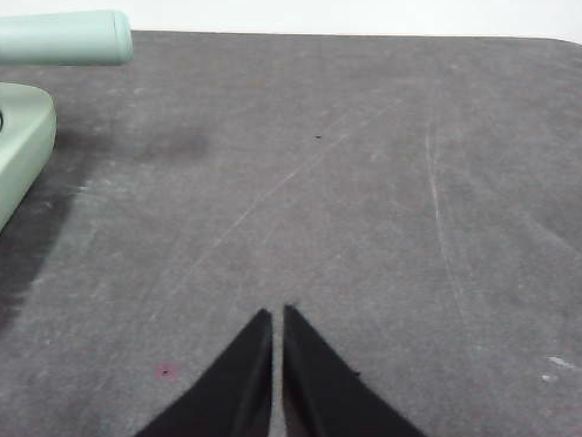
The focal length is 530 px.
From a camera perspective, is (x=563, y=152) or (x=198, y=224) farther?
(x=563, y=152)

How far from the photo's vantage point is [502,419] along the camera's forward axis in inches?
9.52

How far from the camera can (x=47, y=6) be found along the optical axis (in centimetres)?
64.9

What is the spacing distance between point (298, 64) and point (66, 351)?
434mm

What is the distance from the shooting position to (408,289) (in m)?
0.305

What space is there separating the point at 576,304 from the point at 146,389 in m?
0.236

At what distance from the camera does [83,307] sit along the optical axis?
28.0cm

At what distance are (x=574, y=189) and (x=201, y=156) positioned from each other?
284 millimetres

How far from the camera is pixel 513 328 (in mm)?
287

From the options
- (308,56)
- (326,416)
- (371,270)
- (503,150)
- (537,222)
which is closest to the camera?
(326,416)

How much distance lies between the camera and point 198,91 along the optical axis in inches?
20.59

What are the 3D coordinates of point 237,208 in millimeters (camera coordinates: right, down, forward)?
(-37, -7, 362)

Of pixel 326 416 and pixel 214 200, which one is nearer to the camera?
pixel 326 416

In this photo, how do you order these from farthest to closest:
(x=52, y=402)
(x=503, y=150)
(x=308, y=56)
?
1. (x=308, y=56)
2. (x=503, y=150)
3. (x=52, y=402)

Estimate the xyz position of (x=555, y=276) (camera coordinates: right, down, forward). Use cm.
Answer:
(15.7, 3.4, 32.2)

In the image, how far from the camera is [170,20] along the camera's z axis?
0.670 m

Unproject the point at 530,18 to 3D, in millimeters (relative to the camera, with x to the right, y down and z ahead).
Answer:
(312, -261, 693)

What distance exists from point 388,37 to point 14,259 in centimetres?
55.6

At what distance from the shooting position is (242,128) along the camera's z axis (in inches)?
18.09

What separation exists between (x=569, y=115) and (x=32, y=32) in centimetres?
47.0

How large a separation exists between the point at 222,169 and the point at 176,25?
1.176 ft

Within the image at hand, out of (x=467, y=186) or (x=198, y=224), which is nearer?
(x=198, y=224)

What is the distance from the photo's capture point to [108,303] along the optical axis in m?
0.283
